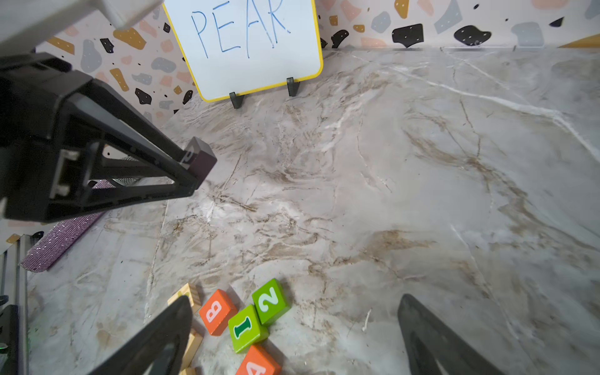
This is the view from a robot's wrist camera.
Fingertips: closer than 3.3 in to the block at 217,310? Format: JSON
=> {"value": false}
